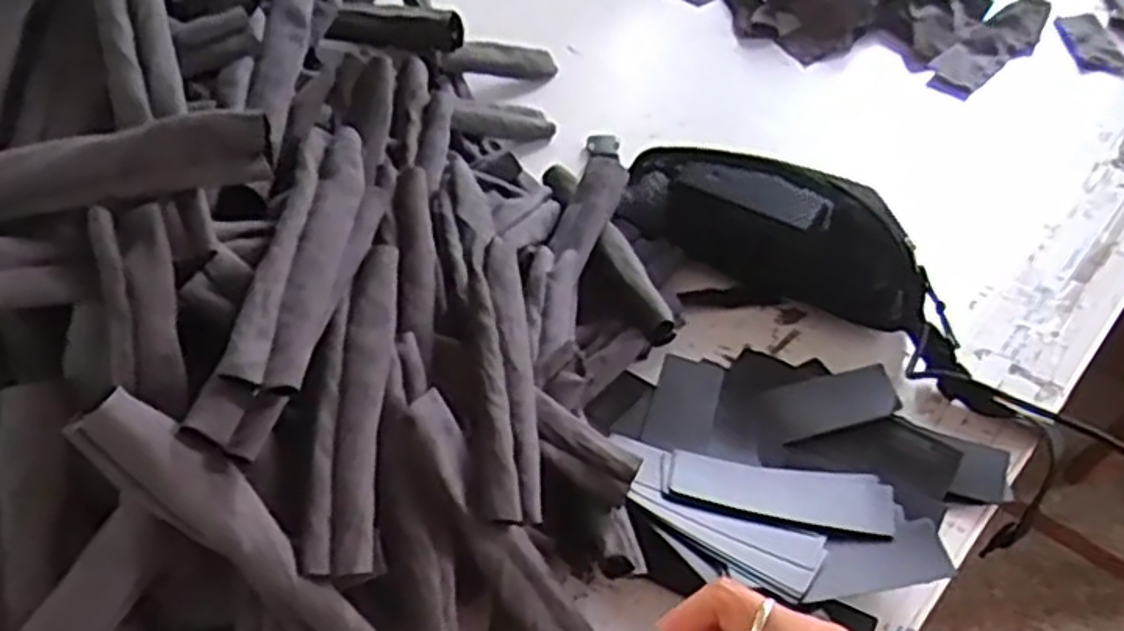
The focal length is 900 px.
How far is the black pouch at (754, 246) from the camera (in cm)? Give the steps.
Endpoints: (629, 172), (925, 279)
Real size: about 26.3 cm
Size in pixels = sqrt((925 - 629)^2 + (279 - 172)^2) = 315 px
Depth = focal length * real size / size in pixels = 900 * 26.3 / 315 = 75.1 cm
